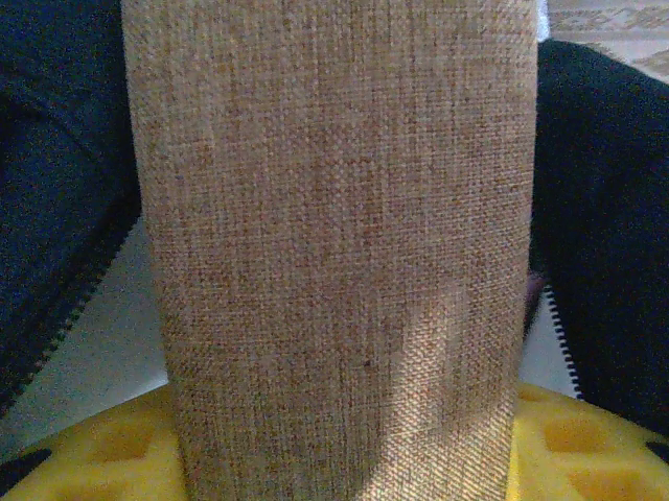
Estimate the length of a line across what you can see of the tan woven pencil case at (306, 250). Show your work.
Actual size ≈ 5.8 cm
Edges: (153, 250), (527, 250)
Size in the image = 527 - 153 = 374 px
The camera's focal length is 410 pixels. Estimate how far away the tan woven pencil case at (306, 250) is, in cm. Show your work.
Distance from the camera = focal length * actual size / size in the image = 410 * 5.8 / 374 = 6.4 cm
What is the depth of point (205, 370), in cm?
6.2
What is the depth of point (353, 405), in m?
0.06
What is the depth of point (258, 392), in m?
0.06
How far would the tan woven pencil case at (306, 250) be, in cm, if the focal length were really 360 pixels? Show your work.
Distance from the camera = focal length * actual size / size in the image = 360 * 5.8 / 374 = 5.6 cm
